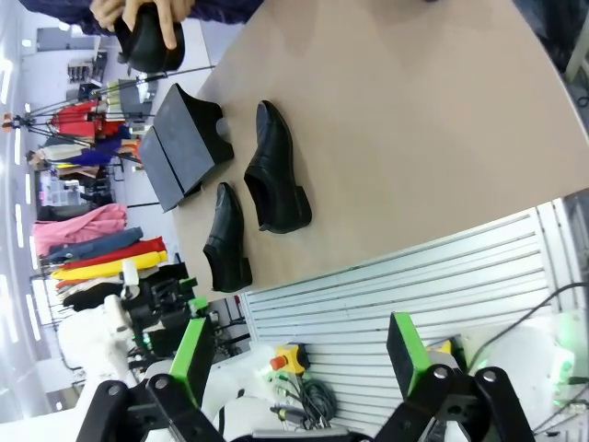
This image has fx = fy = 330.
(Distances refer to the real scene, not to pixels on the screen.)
The vector from the point at column 439, row 259 to the point at column 249, row 309 has a length of 75.8 centimeters.
The z-distance from the camera to the point at column 32, row 214 is 327.2 centimeters.
The distance from the camera to the point at column 249, row 309 is 116.6 centimeters.
